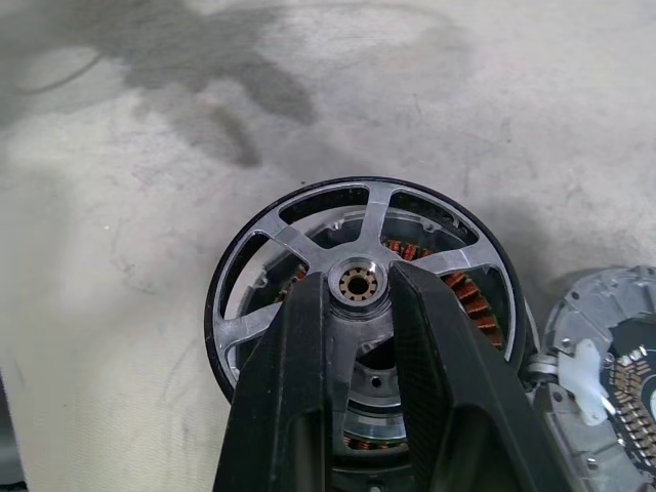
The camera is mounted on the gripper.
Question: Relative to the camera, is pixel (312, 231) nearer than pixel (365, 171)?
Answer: Yes.

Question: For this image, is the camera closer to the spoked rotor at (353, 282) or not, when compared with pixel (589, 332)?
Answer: Yes.

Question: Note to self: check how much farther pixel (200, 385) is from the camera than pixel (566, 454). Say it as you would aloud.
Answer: Four centimetres.

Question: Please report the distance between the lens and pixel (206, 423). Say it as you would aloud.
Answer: Sixteen centimetres.

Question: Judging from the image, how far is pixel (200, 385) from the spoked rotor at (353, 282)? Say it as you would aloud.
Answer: Nine centimetres.

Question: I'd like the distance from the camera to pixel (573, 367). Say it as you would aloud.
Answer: Thirteen centimetres.

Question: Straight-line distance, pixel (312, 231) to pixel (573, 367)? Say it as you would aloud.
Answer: Nine centimetres.

